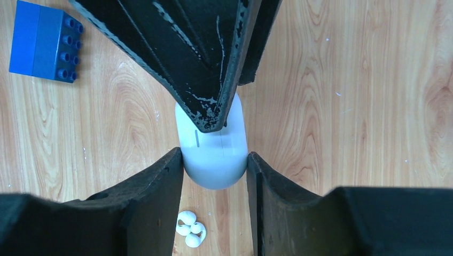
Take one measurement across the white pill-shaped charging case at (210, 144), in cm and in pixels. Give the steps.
True size ≈ 3.8 cm
Edges: (181, 149), (246, 138)
Apparent size = √((246 - 181)² + (149 - 138)²) = 66 px
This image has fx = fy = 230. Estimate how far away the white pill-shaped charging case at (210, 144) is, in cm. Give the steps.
Depth = focal length × true size / apparent size = 230 × 3.8 / 66 = 13.2 cm
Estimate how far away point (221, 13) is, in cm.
7.0
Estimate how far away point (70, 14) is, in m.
0.235
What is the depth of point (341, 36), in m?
0.265
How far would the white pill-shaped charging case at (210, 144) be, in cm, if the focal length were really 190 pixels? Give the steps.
Depth = focal length × true size / apparent size = 190 × 3.8 / 66 = 10.9 cm
